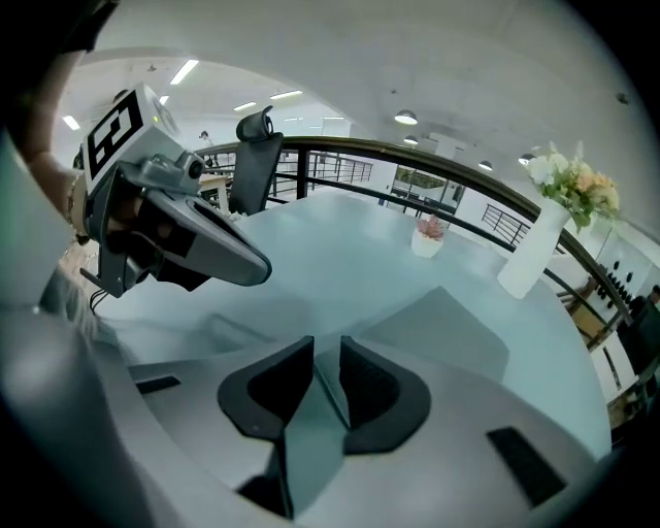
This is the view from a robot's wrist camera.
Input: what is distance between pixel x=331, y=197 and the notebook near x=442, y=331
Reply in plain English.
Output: Around 56.3 centimeters, point to point.
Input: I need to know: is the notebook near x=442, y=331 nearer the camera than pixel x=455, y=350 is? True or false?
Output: False
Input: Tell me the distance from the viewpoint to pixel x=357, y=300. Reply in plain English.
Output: It's 19.4 centimeters away.
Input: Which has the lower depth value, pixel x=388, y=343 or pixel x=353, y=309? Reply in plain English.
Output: Pixel x=388, y=343, I think.
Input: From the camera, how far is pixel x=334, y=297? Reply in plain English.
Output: Approximately 19.3 centimeters.
